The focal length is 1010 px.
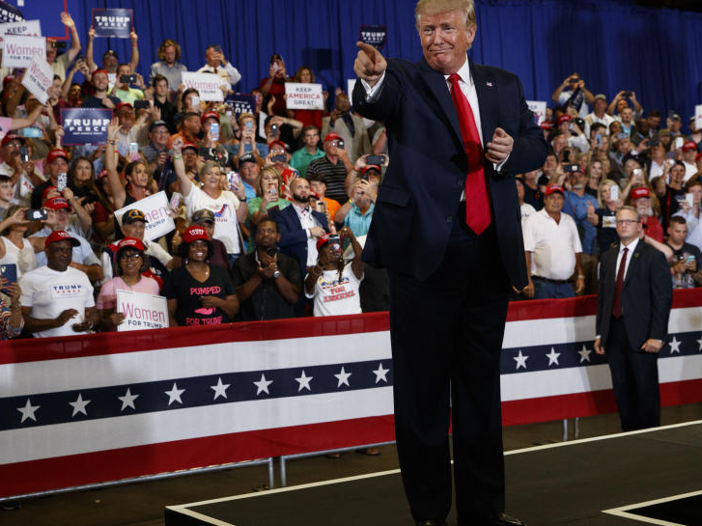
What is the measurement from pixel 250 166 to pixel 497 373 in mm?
6597

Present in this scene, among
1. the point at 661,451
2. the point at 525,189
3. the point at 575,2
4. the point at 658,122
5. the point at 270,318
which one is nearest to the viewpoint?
the point at 661,451

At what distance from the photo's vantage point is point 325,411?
652 centimetres

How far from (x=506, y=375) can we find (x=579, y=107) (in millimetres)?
8689

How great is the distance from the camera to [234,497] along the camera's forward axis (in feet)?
12.3

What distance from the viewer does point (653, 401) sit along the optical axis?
729cm

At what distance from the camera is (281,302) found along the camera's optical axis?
766 centimetres

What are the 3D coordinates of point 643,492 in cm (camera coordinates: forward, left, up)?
(368, -106, -83)

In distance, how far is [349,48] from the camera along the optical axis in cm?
1622

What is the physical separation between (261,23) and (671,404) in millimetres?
9608

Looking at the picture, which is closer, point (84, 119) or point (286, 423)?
point (286, 423)

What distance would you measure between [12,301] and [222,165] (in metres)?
3.47

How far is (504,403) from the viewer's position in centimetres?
717

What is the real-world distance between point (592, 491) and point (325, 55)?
42.8 feet

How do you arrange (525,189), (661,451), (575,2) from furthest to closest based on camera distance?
(575,2)
(525,189)
(661,451)

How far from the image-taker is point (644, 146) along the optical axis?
13.0m

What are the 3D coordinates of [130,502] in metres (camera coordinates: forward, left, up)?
(6.53, 1.44, -1.56)

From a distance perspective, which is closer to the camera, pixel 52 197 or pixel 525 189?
pixel 52 197

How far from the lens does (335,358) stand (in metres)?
6.57

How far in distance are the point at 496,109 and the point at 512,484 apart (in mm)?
1484

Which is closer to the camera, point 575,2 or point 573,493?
point 573,493

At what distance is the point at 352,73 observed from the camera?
1577 centimetres

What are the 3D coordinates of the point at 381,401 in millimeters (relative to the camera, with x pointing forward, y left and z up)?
(6761, -206, -932)
